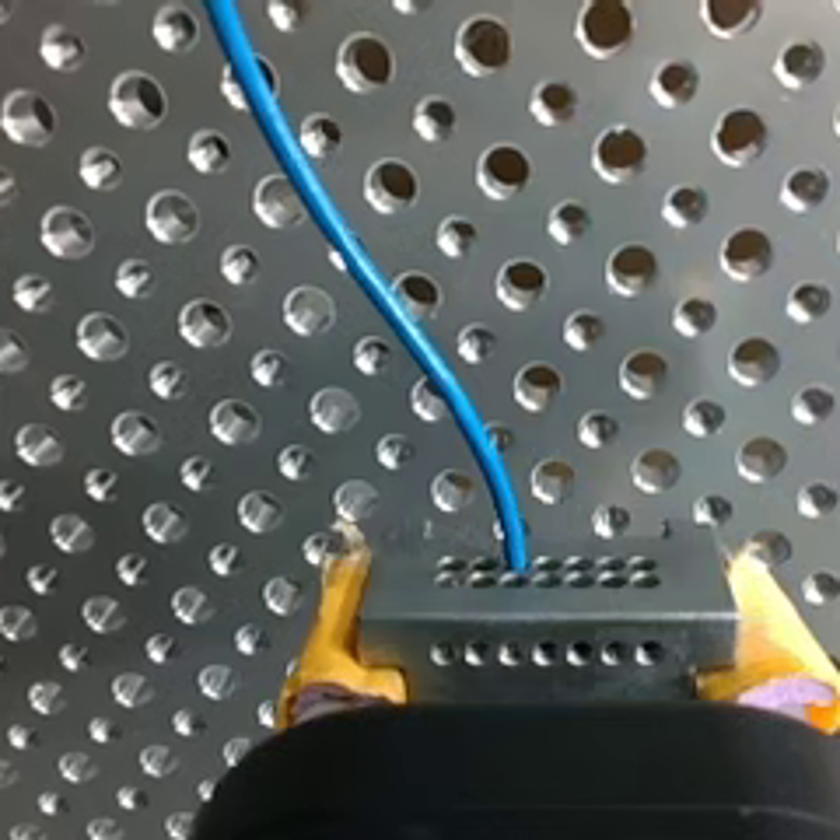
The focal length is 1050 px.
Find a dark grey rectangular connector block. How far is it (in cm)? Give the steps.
Pixel: (593, 628)
Opposite edges: (361, 623), (732, 615)
Span in the image = √((732 − 361)² + (623 − 615)²) = 371 px
Actual span ≈ 4.3 cm
Distance from the camera = focal length × actual span ÷ span in the image = 1050 × 4.3 ÷ 371 = 12.2 cm
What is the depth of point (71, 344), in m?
0.200
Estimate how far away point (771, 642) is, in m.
0.126
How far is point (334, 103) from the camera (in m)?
0.179
